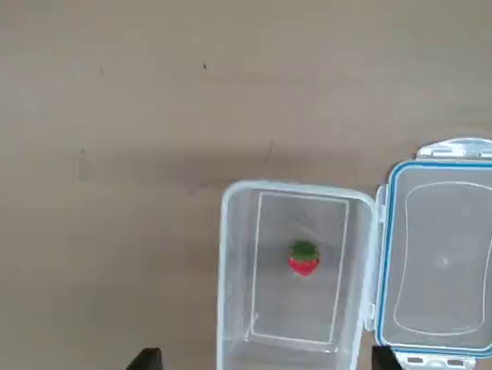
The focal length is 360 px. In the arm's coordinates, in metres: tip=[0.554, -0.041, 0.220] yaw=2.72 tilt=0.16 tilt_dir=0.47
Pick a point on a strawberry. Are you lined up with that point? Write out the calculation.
Strawberry: at (304, 260)
Spot straight below the gripper: (303, 226)
Offset right in the image ≈ 0.003 m
Offset up in the image ≈ -0.028 m
Image right, in the arm's axes = (cos(yaw), sin(yaw)) = (cos(2.72), sin(2.72)) = (-0.912, 0.409)
Image up, in the arm's axes = (-sin(yaw), cos(yaw)) = (-0.409, -0.912)
Move = offset right · image right + offset up · image up = 0.003 · (-0.912, 0.409) + (-0.028) · (-0.409, -0.912) = (0.009, 0.027) m
Goal = tip + move = (0.554, -0.041) + (0.009, 0.027) = (0.563, -0.014) m
Distance to move = √(0.009² + 0.027²) = 0.028 m
Lined up (within 0.02 m)? 0.028 ≥ 0.02, so no
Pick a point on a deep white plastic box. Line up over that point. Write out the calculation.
Deep white plastic box: at (433, 265)
Spot straight below the gripper: (303, 226)
Offset right in the image ≈ 0.130 m
Offset up in the image ≈ -0.037 m
Image right, in the arm's axes = (cos(yaw), sin(yaw)) = (cos(2.72), sin(2.72)) = (-0.912, 0.409)
Image up, in the arm's axes = (-sin(yaw), cos(yaw)) = (-0.409, -0.912)
Move = offset right · image right + offset up · image up = 0.130 · (-0.912, 0.409) + (-0.037) · (-0.409, -0.912) = (-0.103, 0.087) m
Goal = tip + move = (0.554, -0.041) + (-0.103, 0.087) = (0.451, 0.046) m
Distance to move = √((-0.103)² + 0.087²) = 0.135 m
Lined up already (within 0.02 m)? 0.135 ≥ 0.02, so no
